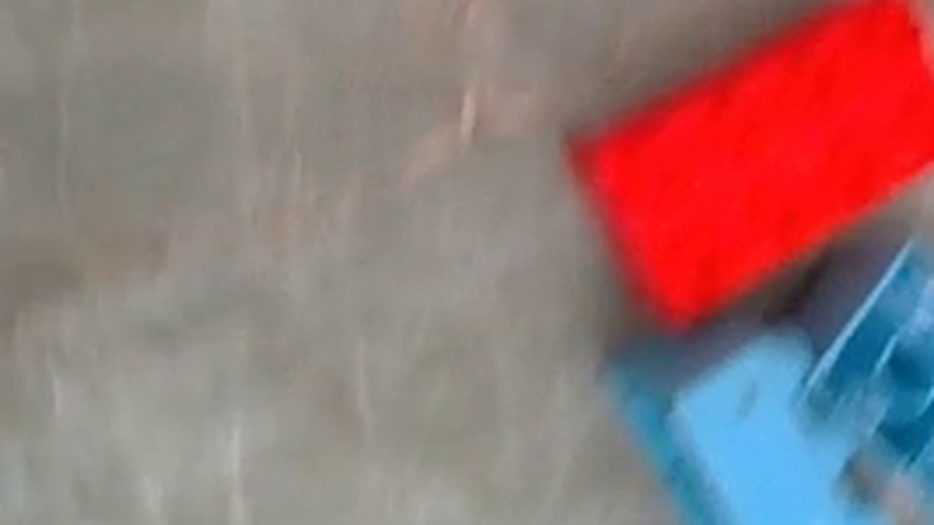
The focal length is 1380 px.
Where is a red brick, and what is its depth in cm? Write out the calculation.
Pixel: (774, 148)
Endpoints: (731, 59), (831, 244)
Size in pixels = √((831 - 731)² + (244 - 59)²) = 210 px
Real size ≈ 3.5 cm
Depth = focal length × real size / size in pixels = 1380 × 3.5 / 210 = 23.0 cm
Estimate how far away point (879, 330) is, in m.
0.23
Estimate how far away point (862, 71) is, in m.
0.23
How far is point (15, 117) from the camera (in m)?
0.21
